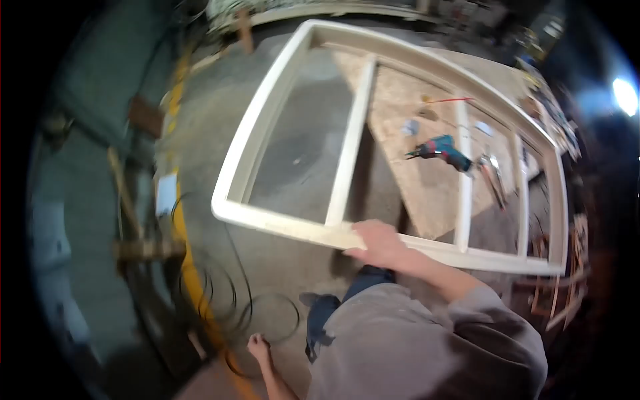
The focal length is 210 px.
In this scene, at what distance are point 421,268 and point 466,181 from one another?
0.48 m

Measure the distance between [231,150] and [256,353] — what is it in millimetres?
627

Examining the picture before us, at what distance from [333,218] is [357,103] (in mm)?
416

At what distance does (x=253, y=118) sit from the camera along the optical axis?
50.1 centimetres

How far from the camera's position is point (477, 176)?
2.417 ft

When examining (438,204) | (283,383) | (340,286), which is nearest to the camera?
(283,383)

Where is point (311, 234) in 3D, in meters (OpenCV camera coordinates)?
(-0.069, 0.067, 0.473)

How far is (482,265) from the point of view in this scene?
0.52m

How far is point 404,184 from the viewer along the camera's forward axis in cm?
67.7

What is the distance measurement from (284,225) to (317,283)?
103.0cm

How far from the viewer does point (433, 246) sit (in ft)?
1.89

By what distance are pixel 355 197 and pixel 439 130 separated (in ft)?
2.72

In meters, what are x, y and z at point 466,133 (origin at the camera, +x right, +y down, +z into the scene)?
(0.566, -0.324, 0.761)

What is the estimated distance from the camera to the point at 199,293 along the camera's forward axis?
3.779ft

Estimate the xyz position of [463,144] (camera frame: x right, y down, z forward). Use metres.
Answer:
(0.537, -0.268, 0.759)

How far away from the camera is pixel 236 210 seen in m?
0.45

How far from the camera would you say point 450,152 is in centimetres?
68.4

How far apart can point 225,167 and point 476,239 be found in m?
2.03

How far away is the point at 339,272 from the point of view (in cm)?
139.4

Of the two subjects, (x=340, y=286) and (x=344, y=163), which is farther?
(x=340, y=286)

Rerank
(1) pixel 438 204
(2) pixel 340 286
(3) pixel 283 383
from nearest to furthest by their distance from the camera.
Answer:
(3) pixel 283 383, (1) pixel 438 204, (2) pixel 340 286

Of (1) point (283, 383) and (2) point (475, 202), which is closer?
(1) point (283, 383)

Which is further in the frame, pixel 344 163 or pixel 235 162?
pixel 344 163
